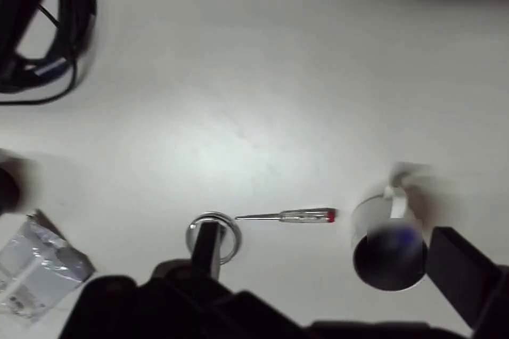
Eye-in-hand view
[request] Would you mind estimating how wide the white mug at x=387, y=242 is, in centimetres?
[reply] 7.7 cm.
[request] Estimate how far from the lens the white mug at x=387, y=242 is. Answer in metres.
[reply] 0.434 m.
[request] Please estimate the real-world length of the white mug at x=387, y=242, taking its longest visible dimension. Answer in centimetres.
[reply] 11.8 cm.
